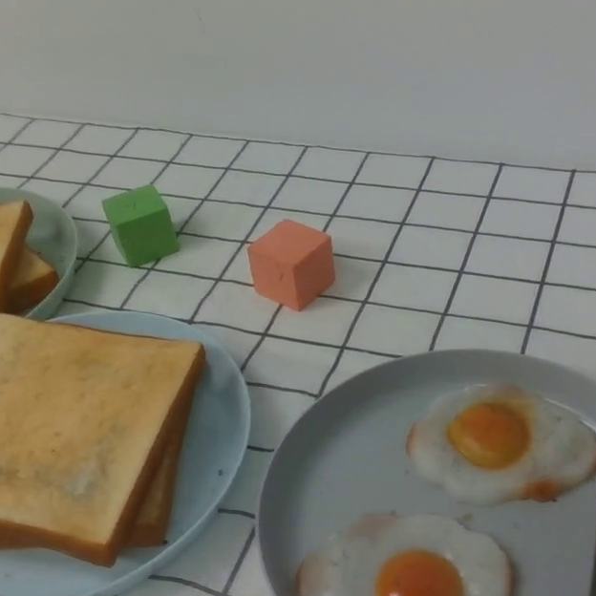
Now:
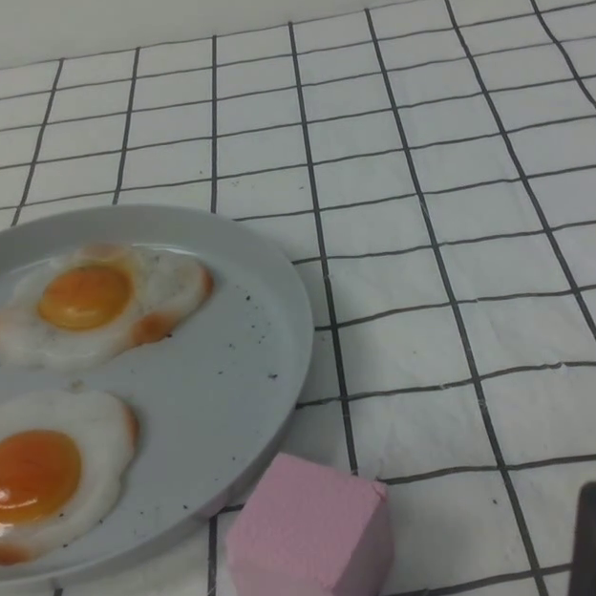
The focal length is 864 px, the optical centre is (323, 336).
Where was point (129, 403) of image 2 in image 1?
[511, 558]
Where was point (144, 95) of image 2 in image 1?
[570, 227]
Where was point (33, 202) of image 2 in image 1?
[455, 313]
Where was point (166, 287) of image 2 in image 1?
[562, 452]
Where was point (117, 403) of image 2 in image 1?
[503, 555]
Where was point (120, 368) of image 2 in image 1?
[506, 516]
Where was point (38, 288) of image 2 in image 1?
[451, 412]
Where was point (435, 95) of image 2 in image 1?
out of view
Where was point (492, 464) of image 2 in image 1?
out of view
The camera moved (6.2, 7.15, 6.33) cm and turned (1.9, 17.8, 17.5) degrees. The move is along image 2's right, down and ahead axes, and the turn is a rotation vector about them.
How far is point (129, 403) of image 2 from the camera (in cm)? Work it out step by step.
In image 1: (511, 558)
Lens distortion: small
Corrected for the turn = (511, 558) rotated by (-1.9, -17.8, -17.5) degrees = (305, 556)
Shift in x = 305 - 129 = 176 px
Pixels from centre = 305 - 323 = -18 px
Depth = (focal length · move right - pixels from centre · move ahead) / shift = (864 · 6.2 - (-18) · 6.33) / 176 = (5356.8 - (-113.94)) / 176 = 5470.74 / 176 = 31.1 cm
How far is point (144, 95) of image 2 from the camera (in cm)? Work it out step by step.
In image 1: (570, 227)
Lens distortion: small
Corrected for the turn = (570, 227) rotated by (-1.9, -17.8, -17.5) degrees = (261, 232)
Shift in y = 232 - 95 = 137 px
Pixels from centre = 232 - 336 = -104 px
Depth = (focal length · move down - pixels from centre · move ahead) / shift = (864 · 7.15 - (-104) · 6.33) / 137 = (6177.6 - (-658.32)) / 137 = 6835.92 / 137 = 49.9 cm
